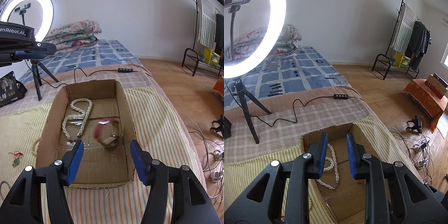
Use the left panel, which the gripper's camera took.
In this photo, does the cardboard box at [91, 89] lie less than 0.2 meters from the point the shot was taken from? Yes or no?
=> no
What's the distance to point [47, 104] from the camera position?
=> 0.330 meters
